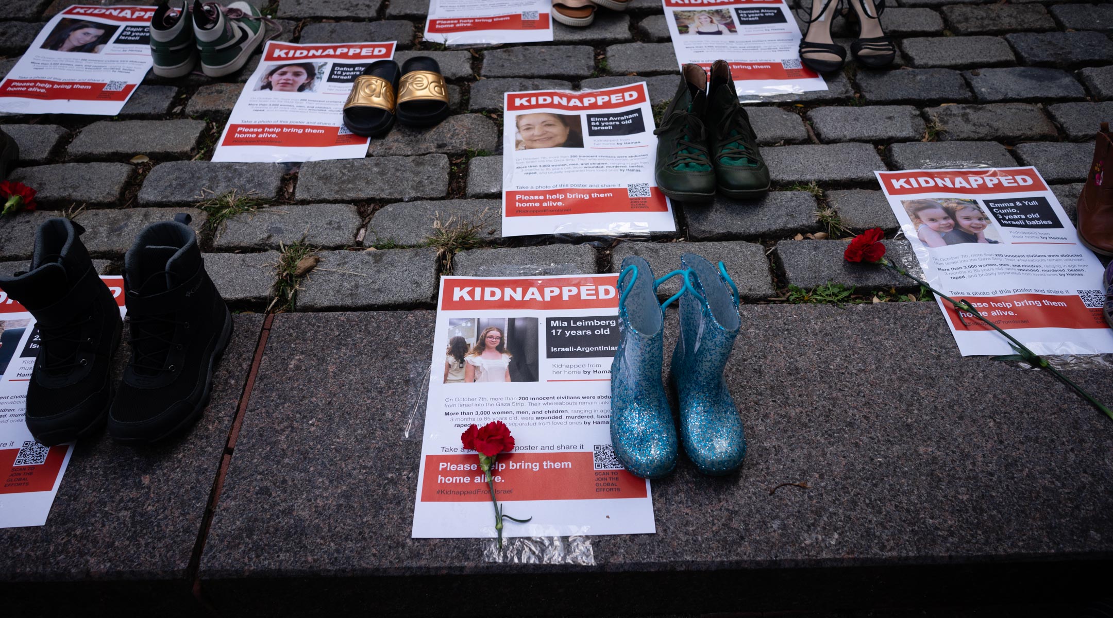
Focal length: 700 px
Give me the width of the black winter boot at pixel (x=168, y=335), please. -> 12.9 cm
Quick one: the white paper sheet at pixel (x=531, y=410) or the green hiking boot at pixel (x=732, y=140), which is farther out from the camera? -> the green hiking boot
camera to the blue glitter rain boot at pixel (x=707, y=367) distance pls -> 83.6 cm
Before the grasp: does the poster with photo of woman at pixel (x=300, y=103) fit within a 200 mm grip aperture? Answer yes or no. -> no
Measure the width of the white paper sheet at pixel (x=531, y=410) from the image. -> 24.2 cm
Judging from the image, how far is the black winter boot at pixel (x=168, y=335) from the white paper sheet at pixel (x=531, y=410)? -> 48.1 cm
